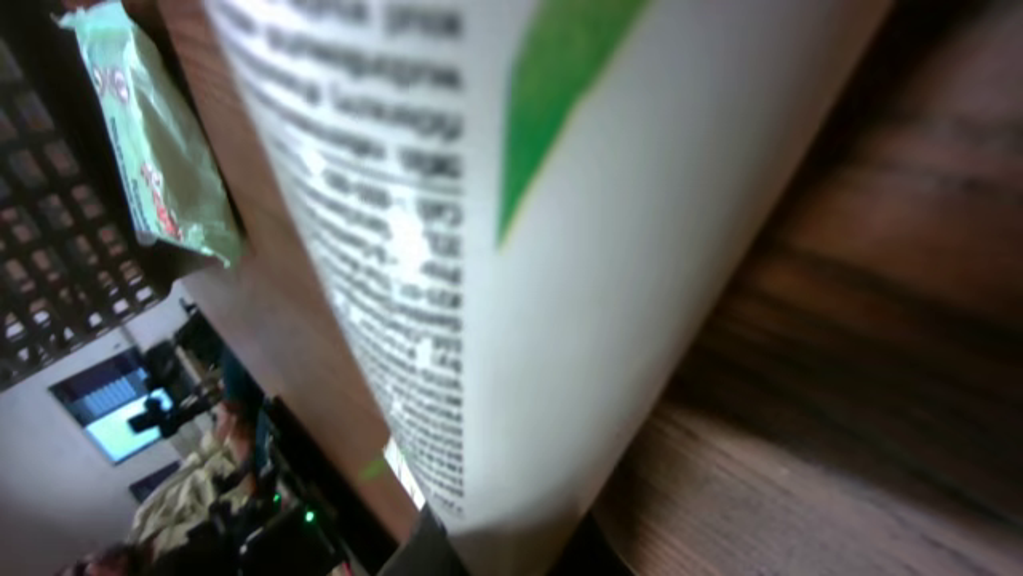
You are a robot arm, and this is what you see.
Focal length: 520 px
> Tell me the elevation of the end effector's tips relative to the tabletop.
about 2.4 centimetres
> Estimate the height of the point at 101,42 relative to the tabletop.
about 1.9 centimetres
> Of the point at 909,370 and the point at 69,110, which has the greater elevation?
the point at 69,110
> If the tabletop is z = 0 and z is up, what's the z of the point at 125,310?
about 7.0 centimetres
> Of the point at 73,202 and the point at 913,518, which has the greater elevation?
the point at 73,202
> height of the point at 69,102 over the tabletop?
about 2.5 centimetres
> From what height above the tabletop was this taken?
about 5.8 centimetres
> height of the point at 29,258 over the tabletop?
about 10.4 centimetres
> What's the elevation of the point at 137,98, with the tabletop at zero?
about 1.9 centimetres
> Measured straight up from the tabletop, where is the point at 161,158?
about 2.0 centimetres
